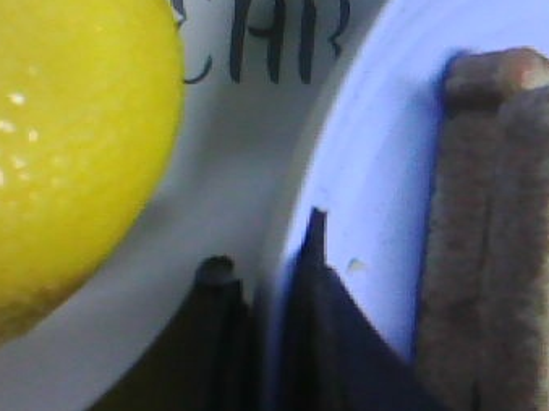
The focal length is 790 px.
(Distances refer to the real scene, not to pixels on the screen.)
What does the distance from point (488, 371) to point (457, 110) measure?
5.5 cm

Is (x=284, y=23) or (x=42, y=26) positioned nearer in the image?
(x=42, y=26)

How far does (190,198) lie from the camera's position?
0.18 metres

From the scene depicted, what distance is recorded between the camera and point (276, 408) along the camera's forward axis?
0.11 m

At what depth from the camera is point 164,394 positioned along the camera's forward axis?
84 millimetres

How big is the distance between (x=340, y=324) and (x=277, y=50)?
0.12 metres

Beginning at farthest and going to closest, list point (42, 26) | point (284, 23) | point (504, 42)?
point (284, 23) → point (504, 42) → point (42, 26)

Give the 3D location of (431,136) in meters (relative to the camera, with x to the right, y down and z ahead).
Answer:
(0.035, -0.015, 0.176)

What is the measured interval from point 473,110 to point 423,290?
40mm

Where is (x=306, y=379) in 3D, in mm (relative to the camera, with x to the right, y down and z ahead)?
(4, 21, 99)

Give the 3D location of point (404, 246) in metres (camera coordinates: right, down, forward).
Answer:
(0.028, 0.009, 0.172)

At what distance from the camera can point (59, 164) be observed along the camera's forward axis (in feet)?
0.36

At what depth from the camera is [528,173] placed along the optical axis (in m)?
0.15

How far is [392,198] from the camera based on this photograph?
0.17m

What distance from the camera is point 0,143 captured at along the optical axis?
0.11m

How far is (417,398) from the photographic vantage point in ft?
0.28

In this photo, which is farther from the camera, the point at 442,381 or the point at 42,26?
the point at 442,381

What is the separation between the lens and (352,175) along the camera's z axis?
6.34 inches

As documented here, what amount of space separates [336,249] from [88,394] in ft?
0.18

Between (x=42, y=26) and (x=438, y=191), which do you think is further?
(x=438, y=191)

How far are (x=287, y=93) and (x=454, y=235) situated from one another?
0.06m

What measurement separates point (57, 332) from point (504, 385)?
0.280 feet

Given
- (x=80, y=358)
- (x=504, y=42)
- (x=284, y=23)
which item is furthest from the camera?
(x=284, y=23)
